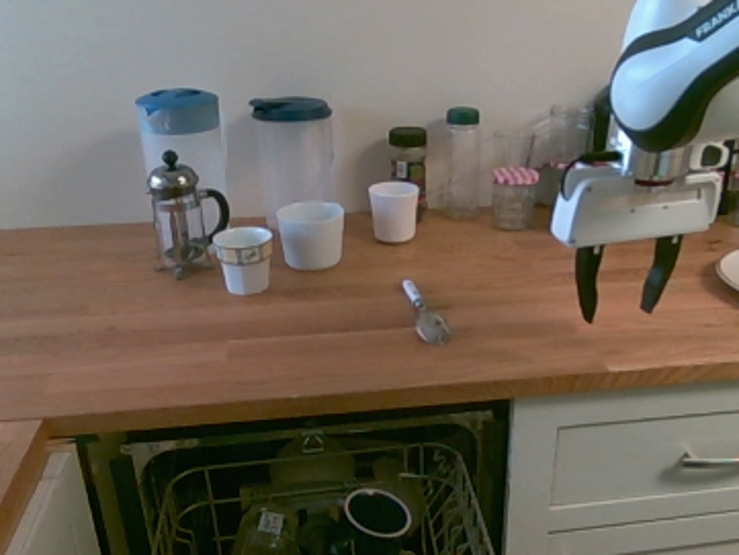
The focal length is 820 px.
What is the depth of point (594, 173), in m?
0.836
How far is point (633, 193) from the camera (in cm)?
85.3
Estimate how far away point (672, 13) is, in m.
0.762
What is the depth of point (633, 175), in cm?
82.9
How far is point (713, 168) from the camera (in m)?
0.860
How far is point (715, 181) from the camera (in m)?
0.879
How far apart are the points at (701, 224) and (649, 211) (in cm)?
7.7
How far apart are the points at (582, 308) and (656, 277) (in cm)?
9.5
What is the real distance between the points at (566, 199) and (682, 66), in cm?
20.7
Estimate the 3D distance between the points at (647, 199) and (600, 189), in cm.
6.7
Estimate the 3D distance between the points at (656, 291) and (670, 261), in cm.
3.9
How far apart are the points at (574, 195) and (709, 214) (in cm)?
18.2
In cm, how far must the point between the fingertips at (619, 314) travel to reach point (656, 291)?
4.9
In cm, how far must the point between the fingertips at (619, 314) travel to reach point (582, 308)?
5.1
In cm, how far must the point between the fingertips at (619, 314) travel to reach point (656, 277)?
5.9
